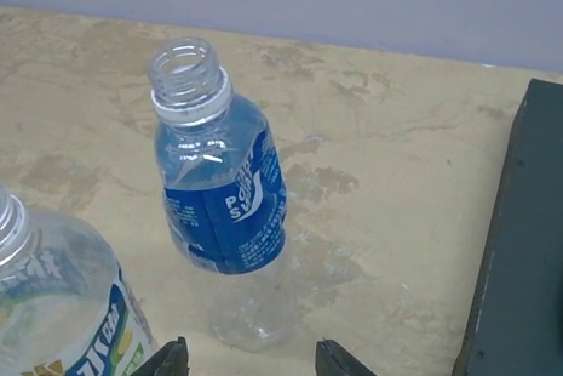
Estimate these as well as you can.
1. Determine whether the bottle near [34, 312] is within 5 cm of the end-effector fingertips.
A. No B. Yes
A
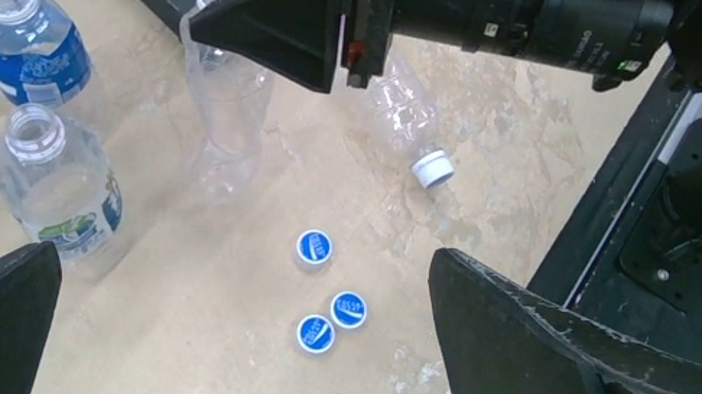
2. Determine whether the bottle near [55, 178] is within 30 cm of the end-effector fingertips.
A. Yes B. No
A
